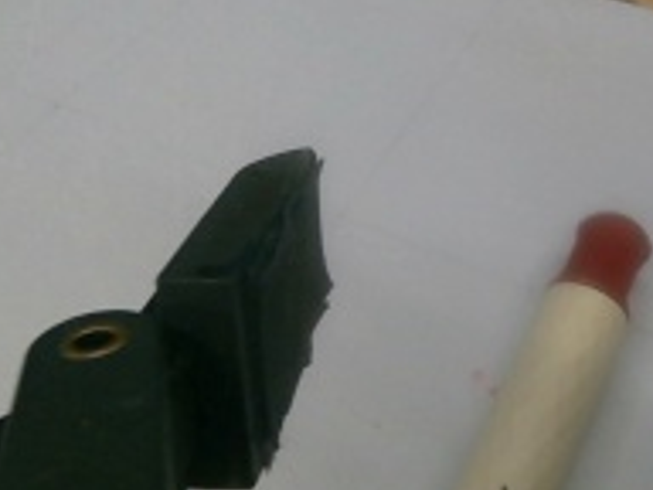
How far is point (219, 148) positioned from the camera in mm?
262

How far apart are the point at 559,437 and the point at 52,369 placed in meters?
0.126

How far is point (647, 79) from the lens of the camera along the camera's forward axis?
25.9 centimetres

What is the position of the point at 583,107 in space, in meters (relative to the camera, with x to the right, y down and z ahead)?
(0.093, -0.050, 0.255)

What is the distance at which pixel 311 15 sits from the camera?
0.304 m

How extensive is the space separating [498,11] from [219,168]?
13.3cm

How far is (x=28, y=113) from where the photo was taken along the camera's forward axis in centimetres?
28.3

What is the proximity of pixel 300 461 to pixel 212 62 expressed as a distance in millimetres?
163

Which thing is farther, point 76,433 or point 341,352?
point 341,352

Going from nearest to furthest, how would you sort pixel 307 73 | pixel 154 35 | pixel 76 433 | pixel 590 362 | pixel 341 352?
pixel 76 433, pixel 590 362, pixel 341 352, pixel 307 73, pixel 154 35

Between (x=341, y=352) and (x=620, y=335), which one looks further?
(x=341, y=352)

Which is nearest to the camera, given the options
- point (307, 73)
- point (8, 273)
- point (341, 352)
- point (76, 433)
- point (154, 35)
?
point (76, 433)

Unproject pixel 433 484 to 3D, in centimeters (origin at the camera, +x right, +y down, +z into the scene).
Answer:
(2.7, 5.8, 18.3)

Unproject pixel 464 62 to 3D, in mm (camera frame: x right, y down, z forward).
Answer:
(53, -70, 276)

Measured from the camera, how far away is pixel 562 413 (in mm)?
167

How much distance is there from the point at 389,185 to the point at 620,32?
12.2 centimetres

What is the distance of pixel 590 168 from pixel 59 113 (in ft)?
0.622

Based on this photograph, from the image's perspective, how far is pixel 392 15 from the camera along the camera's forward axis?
29.8 centimetres

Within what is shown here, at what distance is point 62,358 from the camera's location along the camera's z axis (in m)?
0.071

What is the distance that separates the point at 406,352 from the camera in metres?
0.206

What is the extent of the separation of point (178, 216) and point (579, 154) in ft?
0.439

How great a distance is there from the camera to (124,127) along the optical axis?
0.274 metres

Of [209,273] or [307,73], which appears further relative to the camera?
[307,73]
